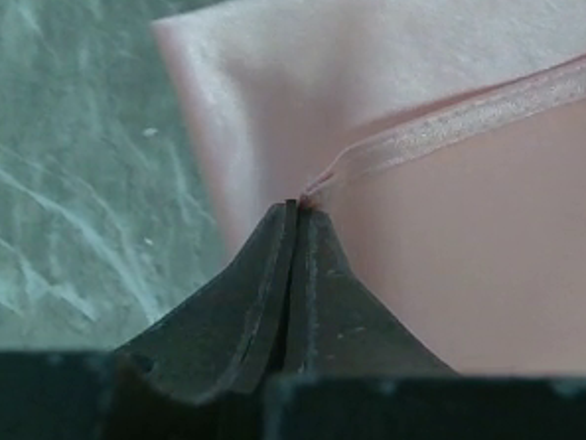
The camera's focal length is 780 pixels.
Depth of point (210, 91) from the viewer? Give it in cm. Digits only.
17.4
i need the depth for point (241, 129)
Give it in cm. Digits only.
17.3
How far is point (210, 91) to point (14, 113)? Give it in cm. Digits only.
4.9
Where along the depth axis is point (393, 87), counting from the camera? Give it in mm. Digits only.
166
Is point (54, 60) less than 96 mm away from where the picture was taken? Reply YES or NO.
NO
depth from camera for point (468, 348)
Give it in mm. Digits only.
169
